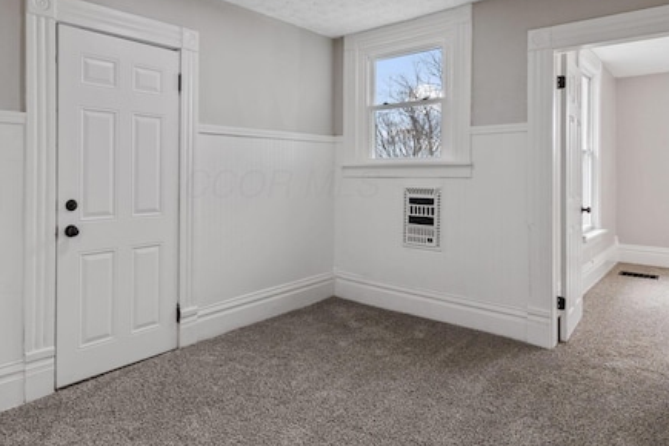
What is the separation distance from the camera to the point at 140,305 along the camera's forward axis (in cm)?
306

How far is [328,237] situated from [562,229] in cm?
199

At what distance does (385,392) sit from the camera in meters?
2.80

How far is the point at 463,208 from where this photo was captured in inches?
156

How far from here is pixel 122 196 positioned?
288 centimetres

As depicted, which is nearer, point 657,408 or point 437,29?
point 657,408

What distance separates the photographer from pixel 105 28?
267cm

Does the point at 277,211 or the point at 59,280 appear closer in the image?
the point at 59,280

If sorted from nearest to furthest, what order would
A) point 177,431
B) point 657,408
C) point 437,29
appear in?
point 177,431
point 657,408
point 437,29

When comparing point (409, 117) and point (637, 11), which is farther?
point (409, 117)

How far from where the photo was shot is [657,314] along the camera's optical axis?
14.9 ft

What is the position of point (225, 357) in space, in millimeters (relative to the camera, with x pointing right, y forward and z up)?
(-739, 3202, -891)

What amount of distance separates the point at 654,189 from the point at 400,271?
14.6 ft

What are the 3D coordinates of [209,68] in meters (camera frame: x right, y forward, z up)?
(-0.93, 3.38, 1.15)

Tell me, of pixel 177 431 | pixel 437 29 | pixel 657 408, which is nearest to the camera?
pixel 177 431

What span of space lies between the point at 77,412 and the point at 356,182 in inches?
116

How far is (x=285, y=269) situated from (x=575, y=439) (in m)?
2.45

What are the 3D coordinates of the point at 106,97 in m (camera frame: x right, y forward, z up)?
(-1.40, 2.73, 0.77)

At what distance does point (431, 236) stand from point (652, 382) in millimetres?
1685

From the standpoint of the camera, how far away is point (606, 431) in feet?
8.24

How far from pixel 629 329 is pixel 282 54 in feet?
11.6

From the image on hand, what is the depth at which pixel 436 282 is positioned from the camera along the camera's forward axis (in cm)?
416

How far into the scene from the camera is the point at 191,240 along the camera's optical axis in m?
3.35
